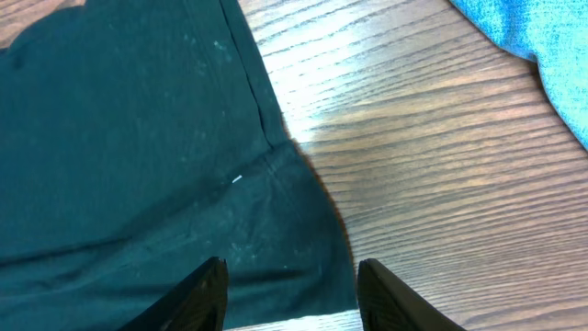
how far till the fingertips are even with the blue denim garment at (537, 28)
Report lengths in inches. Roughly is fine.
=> 4 inches
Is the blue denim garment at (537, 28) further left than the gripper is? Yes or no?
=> no
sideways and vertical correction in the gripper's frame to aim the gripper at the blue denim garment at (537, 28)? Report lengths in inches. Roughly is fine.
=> 5 inches to the right, 3 inches up
